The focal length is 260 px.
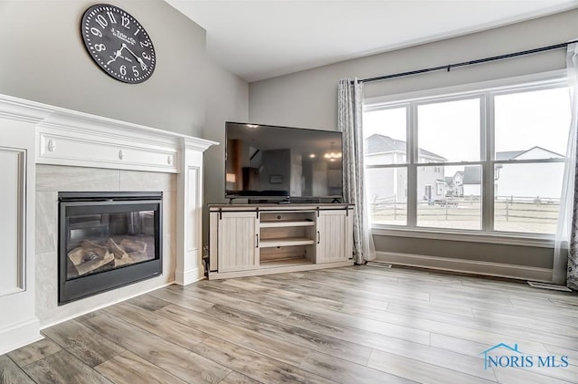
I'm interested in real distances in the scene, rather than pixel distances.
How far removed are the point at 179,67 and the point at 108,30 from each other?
68cm

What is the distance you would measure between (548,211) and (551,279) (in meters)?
0.69

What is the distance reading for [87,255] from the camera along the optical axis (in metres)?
1.97

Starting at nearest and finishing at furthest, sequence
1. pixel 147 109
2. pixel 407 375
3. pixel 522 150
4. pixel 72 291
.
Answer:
pixel 407 375 < pixel 72 291 < pixel 147 109 < pixel 522 150

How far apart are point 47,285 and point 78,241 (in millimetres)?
335

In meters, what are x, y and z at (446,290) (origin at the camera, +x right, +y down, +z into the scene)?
(1.47, 0.92, 2.40)

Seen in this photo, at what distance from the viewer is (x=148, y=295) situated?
7.30ft

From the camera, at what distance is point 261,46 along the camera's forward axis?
10.7 feet

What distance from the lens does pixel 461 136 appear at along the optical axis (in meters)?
3.08

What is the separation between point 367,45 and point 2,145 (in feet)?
11.5

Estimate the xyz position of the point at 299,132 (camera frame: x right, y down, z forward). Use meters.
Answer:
(0.13, -0.74, 3.20)

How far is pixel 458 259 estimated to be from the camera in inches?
119

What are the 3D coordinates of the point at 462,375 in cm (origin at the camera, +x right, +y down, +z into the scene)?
(85, 90, 126)

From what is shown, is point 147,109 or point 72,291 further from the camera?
point 147,109

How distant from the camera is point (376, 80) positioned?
3.40 m

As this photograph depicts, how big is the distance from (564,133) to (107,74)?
14.2 feet

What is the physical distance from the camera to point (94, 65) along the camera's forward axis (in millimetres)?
1998

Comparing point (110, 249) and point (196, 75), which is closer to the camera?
point (110, 249)

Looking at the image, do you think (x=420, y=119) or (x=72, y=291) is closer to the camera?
(x=72, y=291)

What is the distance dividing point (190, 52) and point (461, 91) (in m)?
3.08

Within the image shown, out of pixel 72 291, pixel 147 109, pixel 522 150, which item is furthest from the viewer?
pixel 522 150

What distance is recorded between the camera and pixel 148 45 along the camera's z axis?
2358 mm

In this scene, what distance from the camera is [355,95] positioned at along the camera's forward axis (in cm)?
344
